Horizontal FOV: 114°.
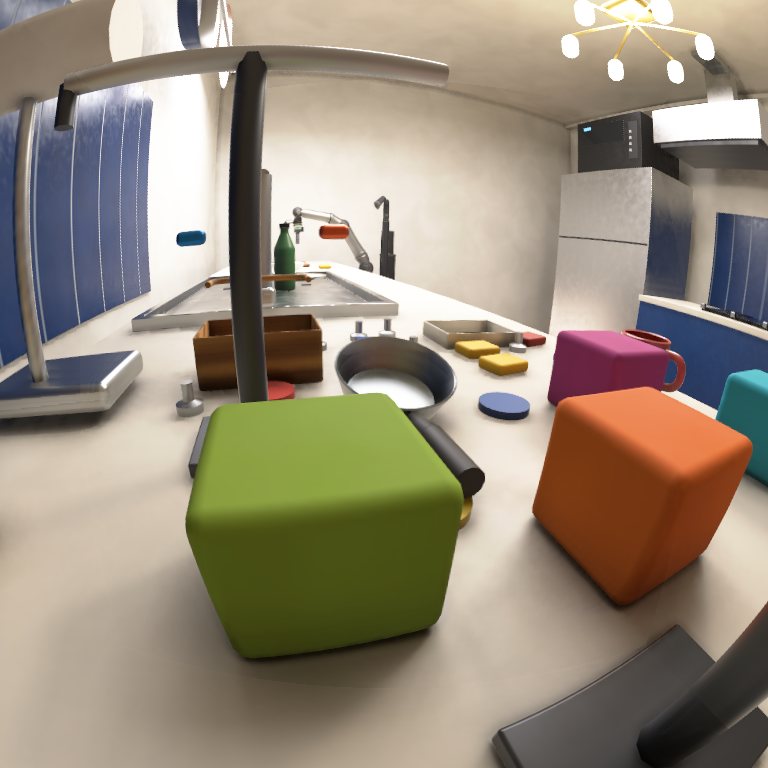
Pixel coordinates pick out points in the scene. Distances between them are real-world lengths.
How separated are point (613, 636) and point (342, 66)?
366 millimetres

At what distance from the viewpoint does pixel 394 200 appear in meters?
3.522

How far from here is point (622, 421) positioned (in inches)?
6.30

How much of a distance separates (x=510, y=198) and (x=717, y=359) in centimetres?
291.4

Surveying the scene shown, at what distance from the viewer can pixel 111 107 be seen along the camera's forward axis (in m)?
0.755

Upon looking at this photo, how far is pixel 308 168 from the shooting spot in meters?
3.189

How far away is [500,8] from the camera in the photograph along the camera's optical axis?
159.6 centimetres

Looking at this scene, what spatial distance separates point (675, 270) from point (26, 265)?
11.533 feet

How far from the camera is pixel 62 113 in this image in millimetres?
152

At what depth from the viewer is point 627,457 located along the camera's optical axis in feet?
0.466

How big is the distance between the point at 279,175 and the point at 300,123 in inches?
22.04

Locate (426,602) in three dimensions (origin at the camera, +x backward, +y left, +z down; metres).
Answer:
(-0.132, -0.016, 0.084)

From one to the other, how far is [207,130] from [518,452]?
128.32 inches

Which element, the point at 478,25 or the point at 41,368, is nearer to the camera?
the point at 41,368

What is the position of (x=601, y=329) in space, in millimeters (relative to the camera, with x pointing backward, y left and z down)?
(-2816, -1786, -448)

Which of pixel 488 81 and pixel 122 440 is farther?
pixel 488 81

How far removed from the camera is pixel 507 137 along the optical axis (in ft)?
11.675

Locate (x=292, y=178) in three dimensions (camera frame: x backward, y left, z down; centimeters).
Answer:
(-318.4, 85.1, -191.0)

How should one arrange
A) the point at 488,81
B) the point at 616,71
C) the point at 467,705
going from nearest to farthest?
the point at 467,705 → the point at 616,71 → the point at 488,81

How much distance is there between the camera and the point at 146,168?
1179 mm

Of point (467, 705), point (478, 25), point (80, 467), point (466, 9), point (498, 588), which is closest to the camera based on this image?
point (467, 705)

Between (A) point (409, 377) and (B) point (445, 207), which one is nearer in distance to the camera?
(A) point (409, 377)

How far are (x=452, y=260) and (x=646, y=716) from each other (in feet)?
13.565
